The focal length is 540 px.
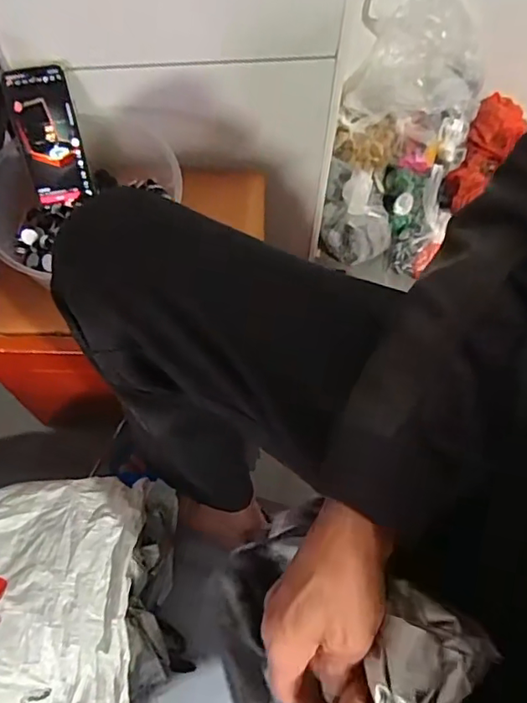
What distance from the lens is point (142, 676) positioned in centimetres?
60.7

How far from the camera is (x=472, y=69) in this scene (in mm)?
1004

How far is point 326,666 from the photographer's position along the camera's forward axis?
0.322m

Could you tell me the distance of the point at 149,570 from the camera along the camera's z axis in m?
0.662

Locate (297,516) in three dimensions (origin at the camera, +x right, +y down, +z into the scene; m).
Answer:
(0.034, 0.169, 0.535)

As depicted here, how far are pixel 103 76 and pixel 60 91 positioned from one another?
0.056m

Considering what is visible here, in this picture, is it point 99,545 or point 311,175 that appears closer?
point 99,545

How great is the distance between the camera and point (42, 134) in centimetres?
68.1

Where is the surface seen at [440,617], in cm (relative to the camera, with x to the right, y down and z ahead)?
(11.4, 17.3, 33.9)

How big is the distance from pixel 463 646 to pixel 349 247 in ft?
2.516

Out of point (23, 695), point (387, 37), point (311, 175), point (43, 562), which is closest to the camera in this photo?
point (23, 695)

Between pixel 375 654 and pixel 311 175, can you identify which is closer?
pixel 375 654

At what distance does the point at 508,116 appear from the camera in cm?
104.6

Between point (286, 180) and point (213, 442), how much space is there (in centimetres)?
46.6

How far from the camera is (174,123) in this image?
2.422 ft

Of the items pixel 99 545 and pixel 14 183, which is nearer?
pixel 99 545

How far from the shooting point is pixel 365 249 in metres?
0.984

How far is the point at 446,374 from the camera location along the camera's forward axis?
1.044ft

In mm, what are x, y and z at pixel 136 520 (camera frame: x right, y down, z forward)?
(-151, 201, 614)

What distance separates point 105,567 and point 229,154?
56.4 cm

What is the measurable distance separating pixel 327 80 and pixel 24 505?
62.9 cm

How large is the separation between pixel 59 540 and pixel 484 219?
1.716 feet

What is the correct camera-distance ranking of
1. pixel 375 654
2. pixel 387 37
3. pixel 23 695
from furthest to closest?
1. pixel 387 37
2. pixel 23 695
3. pixel 375 654
